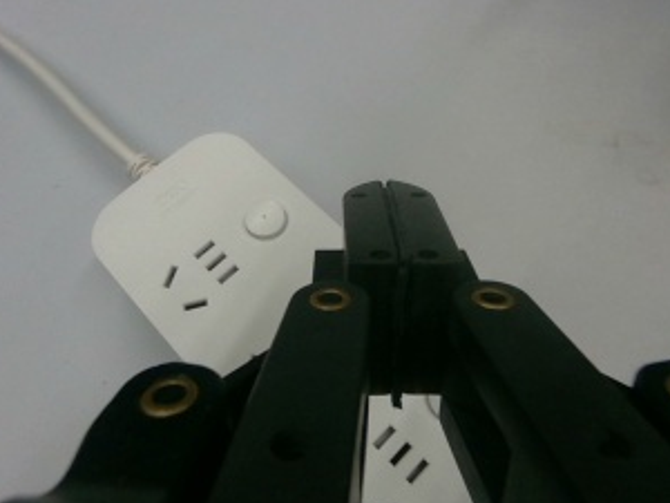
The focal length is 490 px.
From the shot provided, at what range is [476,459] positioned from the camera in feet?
0.230

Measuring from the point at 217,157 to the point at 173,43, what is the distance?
10.4 cm

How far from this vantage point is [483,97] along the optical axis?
22.5 centimetres

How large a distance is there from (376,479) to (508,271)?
9.7 centimetres

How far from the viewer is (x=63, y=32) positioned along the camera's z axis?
10.00 inches

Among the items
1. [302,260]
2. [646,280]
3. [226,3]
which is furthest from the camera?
[226,3]

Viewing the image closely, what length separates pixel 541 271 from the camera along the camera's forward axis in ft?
0.625

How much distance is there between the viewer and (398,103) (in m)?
0.226

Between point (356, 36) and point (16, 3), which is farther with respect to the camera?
point (16, 3)

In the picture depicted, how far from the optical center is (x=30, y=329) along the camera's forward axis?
0.192 meters

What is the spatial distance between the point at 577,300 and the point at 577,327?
1.1 cm

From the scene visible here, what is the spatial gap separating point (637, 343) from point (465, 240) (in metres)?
0.074

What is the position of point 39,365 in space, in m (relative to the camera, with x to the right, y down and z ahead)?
(-0.112, 0.043, 0.186)

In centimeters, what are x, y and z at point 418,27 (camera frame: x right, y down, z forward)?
(4.3, -11.4, 24.4)

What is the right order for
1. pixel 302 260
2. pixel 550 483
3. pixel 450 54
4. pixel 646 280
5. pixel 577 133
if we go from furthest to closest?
pixel 450 54
pixel 577 133
pixel 646 280
pixel 302 260
pixel 550 483

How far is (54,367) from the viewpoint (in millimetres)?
185

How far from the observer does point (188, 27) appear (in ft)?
0.825

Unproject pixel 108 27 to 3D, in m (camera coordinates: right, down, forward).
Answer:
(-0.118, -0.117, 0.254)

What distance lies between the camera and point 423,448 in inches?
5.54

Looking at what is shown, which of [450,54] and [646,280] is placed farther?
[450,54]

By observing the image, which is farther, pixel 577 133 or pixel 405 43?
pixel 405 43

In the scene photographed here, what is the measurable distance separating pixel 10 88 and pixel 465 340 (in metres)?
0.265

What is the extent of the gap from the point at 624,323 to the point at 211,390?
6.83 inches
